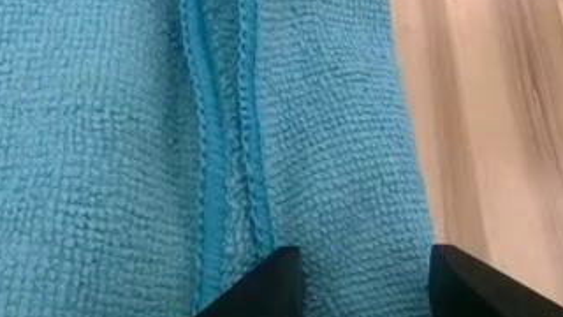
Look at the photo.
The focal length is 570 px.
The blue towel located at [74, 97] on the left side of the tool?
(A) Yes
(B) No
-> (A) Yes
